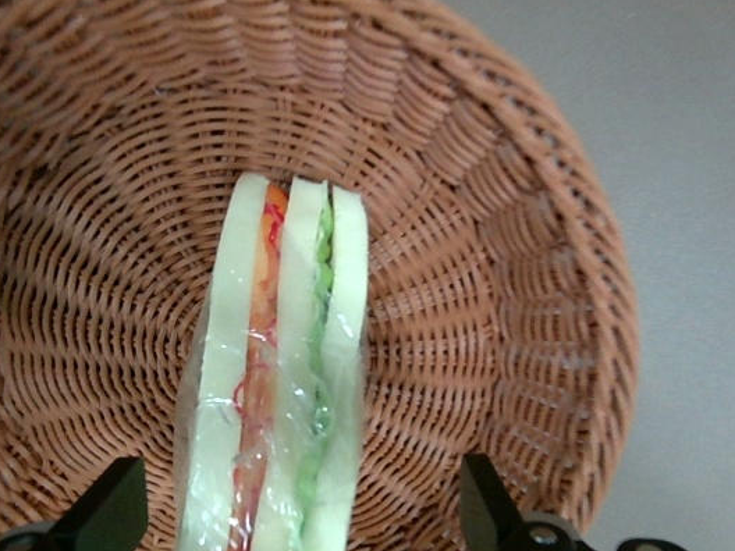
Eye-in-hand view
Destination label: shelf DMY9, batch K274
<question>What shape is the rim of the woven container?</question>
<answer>Round and curved</answer>
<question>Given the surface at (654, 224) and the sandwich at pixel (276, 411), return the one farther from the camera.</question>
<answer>The surface at (654, 224) is further.</answer>
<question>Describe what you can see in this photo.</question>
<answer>A sandwich in clear plastic wrap lies in a brown woven basket, with red and green fillings showing between its pale slices. The basket sits on a plain grey surface. Two dark gripper fingers reach in from the bottom edge.</answer>
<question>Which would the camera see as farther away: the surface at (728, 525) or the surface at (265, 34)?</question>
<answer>The surface at (728, 525), it's more distant.</answer>
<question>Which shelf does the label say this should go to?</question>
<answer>It should go to shelf DMY9.</answer>
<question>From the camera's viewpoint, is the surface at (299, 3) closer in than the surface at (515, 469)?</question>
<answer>yep</answer>
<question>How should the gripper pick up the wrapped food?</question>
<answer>Grip it gently by its sides so the soft layers don't get squashed.</answer>
